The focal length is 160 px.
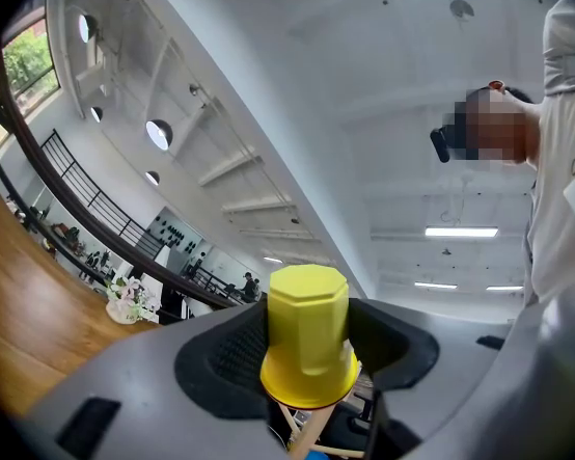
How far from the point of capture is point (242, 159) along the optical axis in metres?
3.696

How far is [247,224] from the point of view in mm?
6521

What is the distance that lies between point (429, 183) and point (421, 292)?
4248mm

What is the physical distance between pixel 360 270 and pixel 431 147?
107.95 inches

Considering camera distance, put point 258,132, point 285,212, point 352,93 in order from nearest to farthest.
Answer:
point 258,132 < point 352,93 < point 285,212

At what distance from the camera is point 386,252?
13.047ft

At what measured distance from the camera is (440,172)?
1.807 meters

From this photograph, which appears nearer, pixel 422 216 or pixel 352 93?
pixel 352 93

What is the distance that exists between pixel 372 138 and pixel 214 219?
6.283m

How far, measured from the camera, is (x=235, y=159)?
12.757 feet

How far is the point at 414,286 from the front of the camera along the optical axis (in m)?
4.396

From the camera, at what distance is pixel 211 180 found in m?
5.151

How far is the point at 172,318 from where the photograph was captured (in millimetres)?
764

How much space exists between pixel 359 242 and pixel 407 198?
1.311 metres

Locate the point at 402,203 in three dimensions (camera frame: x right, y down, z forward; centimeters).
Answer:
(229.2, -52.4, 262.7)

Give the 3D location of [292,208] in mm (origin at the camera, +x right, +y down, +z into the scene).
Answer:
(118, -569, 4051)

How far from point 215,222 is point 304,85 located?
6.074 metres

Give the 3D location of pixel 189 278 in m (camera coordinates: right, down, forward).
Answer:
(-3.581, 1.793, 5.214)

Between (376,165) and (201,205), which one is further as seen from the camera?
(201,205)

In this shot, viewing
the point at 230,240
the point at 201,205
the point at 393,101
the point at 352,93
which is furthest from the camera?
the point at 230,240

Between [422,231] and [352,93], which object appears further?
[422,231]

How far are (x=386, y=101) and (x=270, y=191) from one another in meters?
3.473

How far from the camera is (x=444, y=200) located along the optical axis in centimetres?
206.7
